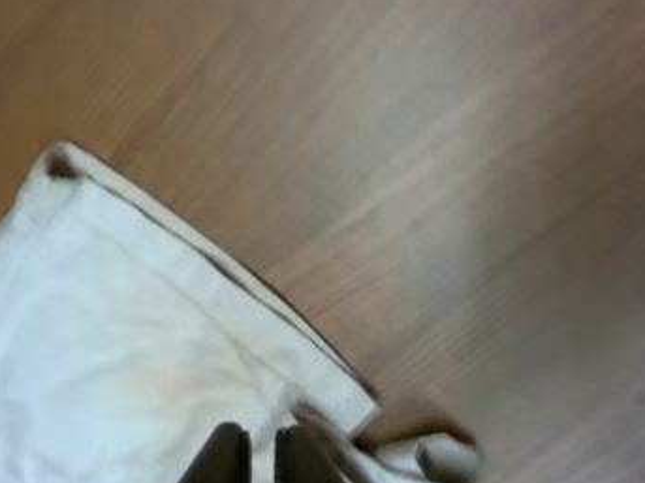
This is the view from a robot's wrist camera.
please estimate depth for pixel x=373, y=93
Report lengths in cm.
32.2

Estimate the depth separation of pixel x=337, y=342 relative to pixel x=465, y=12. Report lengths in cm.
5.1

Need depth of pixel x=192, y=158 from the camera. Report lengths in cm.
35.3

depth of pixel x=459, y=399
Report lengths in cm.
34.4

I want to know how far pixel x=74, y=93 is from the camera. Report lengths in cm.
36.5

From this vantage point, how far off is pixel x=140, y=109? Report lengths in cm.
35.5

